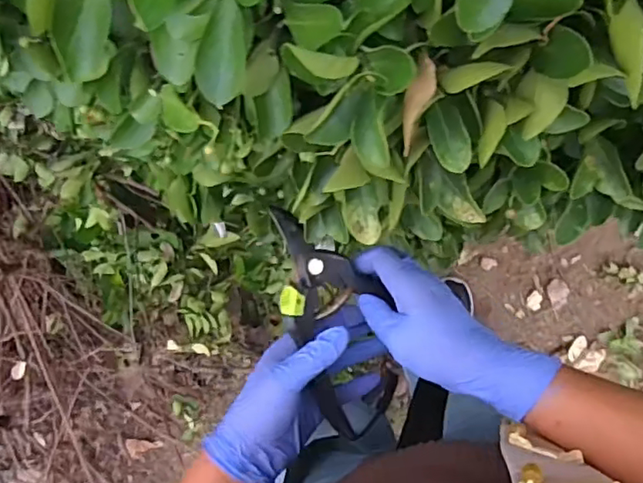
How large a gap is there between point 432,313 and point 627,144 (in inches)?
6.73

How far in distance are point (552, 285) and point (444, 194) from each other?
3.434ft

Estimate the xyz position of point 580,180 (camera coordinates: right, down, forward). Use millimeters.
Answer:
(162, -38, 362)

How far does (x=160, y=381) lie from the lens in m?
1.354

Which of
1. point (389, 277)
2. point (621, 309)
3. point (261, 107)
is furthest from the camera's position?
point (621, 309)

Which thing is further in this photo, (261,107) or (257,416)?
(257,416)

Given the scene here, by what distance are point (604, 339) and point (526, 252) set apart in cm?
27.0

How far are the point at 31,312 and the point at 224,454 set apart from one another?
0.764m

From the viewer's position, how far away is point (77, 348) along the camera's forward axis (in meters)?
1.100

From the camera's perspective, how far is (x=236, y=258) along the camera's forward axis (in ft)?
3.851

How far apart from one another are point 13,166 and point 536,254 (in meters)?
1.043

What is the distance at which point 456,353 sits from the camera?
40.1 centimetres

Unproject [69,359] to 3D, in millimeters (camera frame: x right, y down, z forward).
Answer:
(-476, 223, 1094)

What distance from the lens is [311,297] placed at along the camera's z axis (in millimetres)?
440

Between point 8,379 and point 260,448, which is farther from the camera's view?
point 8,379

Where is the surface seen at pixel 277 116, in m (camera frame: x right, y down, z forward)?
(-0.026, -0.072, 0.334)

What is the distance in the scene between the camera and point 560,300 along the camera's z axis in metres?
1.297

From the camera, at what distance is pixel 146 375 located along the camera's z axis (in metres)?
1.336

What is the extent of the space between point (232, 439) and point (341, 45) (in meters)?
0.272

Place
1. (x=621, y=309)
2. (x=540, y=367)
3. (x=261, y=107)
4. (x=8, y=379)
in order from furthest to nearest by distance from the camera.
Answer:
(x=621, y=309)
(x=8, y=379)
(x=540, y=367)
(x=261, y=107)

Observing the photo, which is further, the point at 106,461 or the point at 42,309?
the point at 106,461

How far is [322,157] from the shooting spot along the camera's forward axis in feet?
1.095

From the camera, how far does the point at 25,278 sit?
1.010 metres
